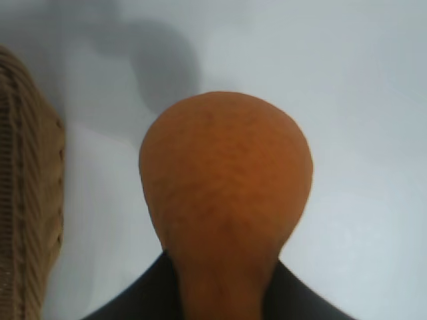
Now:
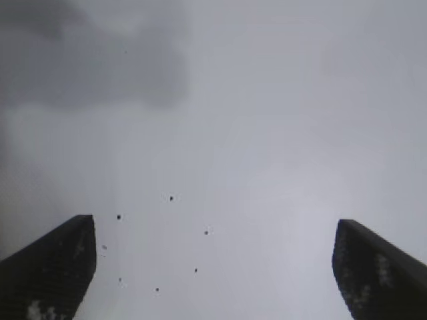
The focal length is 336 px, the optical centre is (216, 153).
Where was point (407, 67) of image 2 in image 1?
out of view
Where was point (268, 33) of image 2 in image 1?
out of view
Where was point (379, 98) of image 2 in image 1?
out of view
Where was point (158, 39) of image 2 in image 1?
out of view
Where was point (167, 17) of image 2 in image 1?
out of view
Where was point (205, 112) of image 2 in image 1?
out of view
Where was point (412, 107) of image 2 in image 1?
out of view
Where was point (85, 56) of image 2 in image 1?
out of view
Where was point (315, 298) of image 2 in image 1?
out of view
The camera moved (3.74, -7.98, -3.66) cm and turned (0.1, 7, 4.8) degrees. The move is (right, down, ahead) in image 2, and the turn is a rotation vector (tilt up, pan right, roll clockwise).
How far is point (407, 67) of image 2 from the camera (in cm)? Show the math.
Same point in image 1: out of view, so can't triangulate
Depth ≈ 28.2 cm
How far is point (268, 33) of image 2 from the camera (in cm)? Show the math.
Same point in image 1: out of view, so can't triangulate
Depth ≈ 26.9 cm
